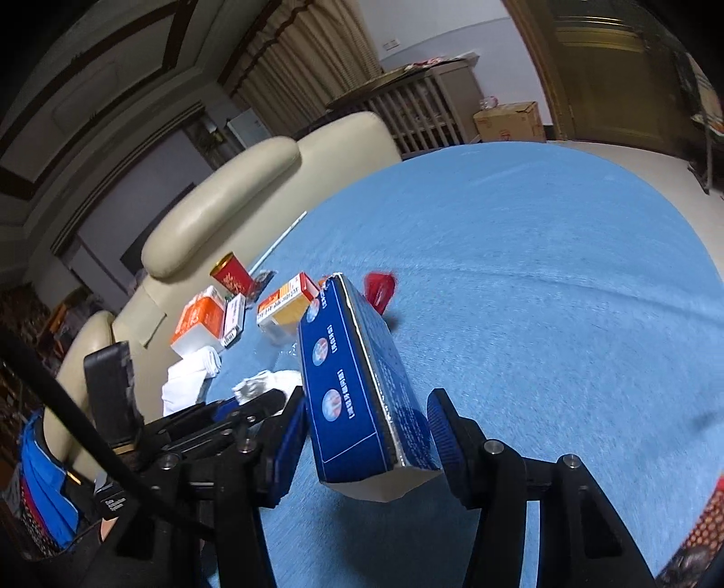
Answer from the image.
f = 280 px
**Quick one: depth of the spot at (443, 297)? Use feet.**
0.9 feet

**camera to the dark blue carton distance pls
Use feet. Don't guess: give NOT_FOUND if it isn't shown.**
0.3 feet

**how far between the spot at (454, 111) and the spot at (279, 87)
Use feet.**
8.6 feet

